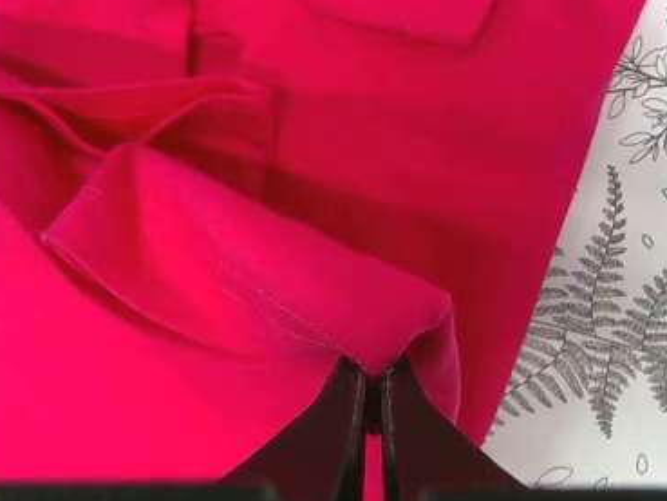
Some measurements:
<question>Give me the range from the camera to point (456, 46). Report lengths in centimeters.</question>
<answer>The camera is 18.7 centimeters from point (456, 46).</answer>
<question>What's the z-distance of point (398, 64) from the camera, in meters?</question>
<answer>Roughly 0.195 meters from the viewpoint.</answer>
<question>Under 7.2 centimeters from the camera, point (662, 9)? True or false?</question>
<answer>false</answer>
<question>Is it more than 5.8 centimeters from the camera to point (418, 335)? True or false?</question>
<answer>true</answer>
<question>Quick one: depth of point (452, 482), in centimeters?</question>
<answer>About 7.8 centimeters.</answer>
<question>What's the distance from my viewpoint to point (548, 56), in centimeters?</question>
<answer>That's 18.2 centimeters.</answer>
